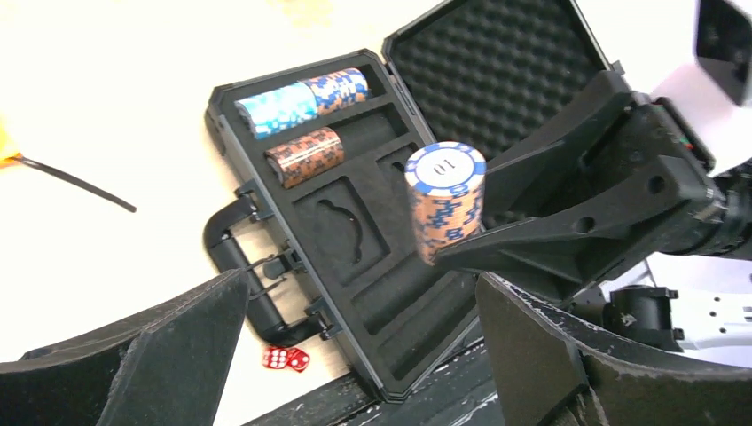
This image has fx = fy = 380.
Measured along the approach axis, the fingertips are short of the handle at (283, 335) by 7 cm.
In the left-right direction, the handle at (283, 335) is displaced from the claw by 8 cm to the left.
